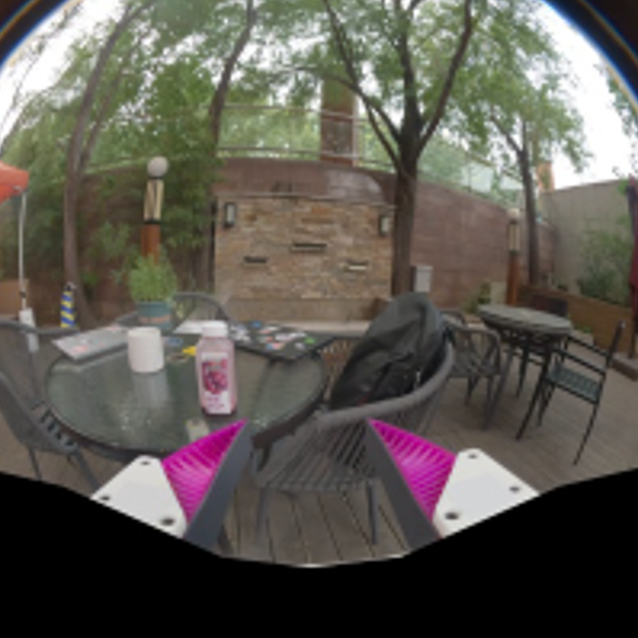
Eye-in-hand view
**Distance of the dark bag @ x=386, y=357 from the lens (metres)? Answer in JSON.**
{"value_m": 0.72}

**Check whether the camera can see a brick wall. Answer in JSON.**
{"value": true}

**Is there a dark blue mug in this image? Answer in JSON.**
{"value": false}

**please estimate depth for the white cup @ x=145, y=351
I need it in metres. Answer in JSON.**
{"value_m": 0.55}

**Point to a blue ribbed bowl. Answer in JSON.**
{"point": null}

